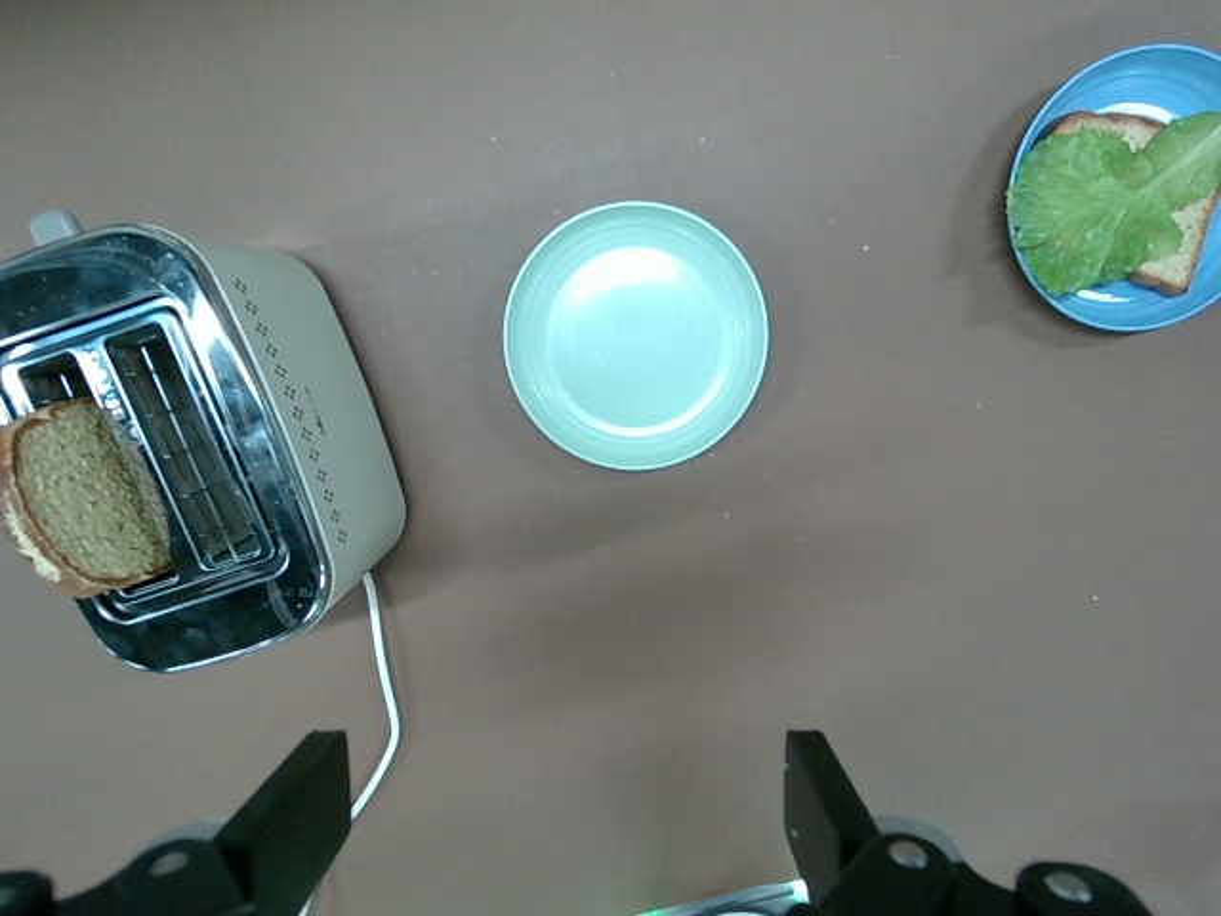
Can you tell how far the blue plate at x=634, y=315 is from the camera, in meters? About 0.571 m from the camera.
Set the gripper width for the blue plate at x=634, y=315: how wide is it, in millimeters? I'd say 199 mm.
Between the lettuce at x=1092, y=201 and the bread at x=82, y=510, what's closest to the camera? Should be the bread.
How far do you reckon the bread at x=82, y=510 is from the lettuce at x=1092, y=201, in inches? About 26.4 in, straight-line.
